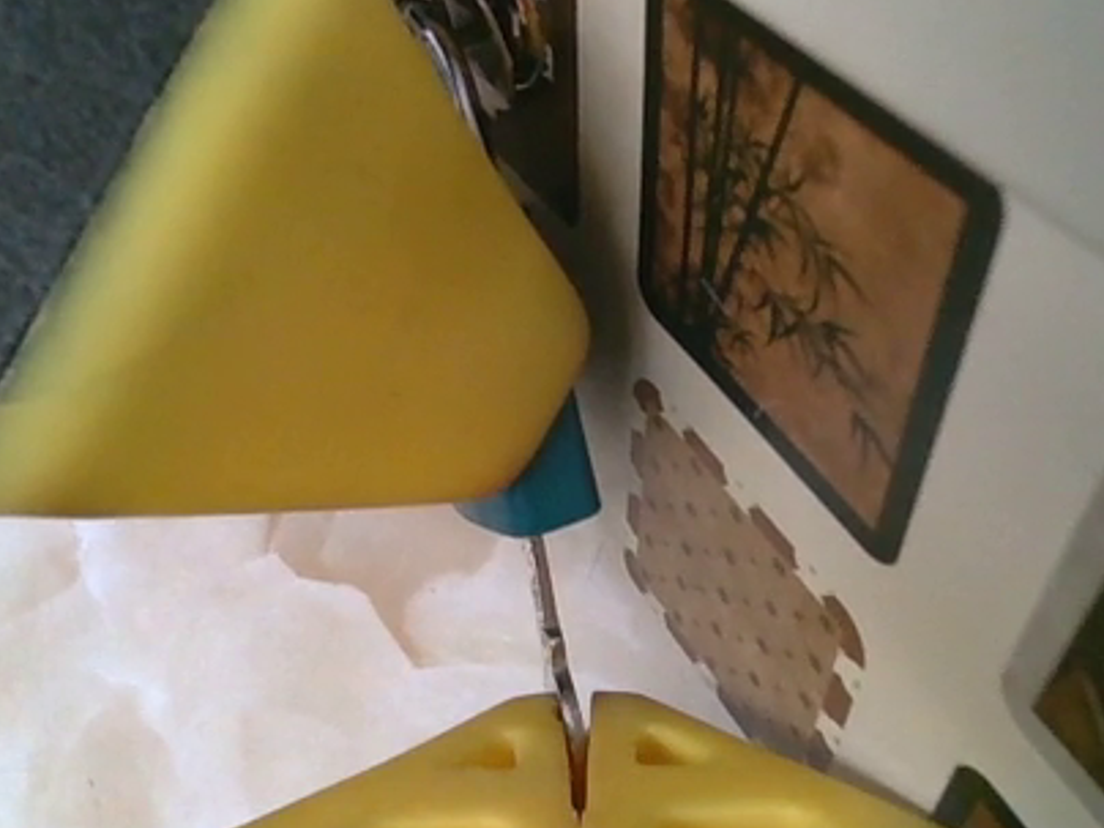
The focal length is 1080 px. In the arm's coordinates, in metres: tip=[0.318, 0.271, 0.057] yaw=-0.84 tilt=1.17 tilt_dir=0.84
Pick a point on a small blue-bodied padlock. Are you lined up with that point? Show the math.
Small blue-bodied padlock: at (542, 476)
Spot straight below the gripper: (570, 756)
Gap right in the image ≈ 0.003 m
Gap up in the image ≈ 0.012 m
Image right, in the arm's axes = (cos(yaw), sin(yaw)) = (cos(-0.84), sin(-0.84)) = (0.667, -0.745)
Image up, in the arm's axes = (-sin(yaw), cos(yaw)) = (0.745, 0.667)
Move = gap right × image right + gap up × image up = 0.003 × (0.667, -0.745) + 0.012 × (0.745, 0.667) = (0.011, 0.006) m
Goal = tip + move = (0.318, 0.271) + (0.011, 0.006) = (0.329, 0.277) m
Length of the move = √(0.011² + 0.006²) = 0.013 m
Lined up (within 0.02 m)? 0.013 < 0.02, so yes
